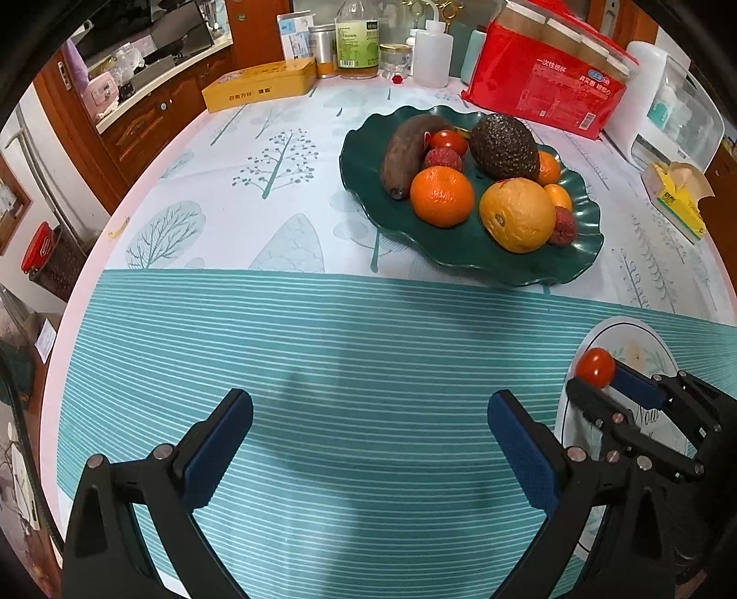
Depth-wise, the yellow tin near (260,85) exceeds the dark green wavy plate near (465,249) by one hundred twenty-eight millimetres.
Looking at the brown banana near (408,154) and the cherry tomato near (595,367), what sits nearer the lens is the cherry tomato.
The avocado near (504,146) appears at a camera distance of one hundred eighty millimetres.
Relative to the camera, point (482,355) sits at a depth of one hundred fifty-seven millimetres.
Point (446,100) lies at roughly three hundred twenty-three millimetres from the camera.
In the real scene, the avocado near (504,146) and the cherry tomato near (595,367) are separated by one hundred seventy-seven millimetres, point to point.
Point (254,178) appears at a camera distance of two hundred thirty-two millimetres.
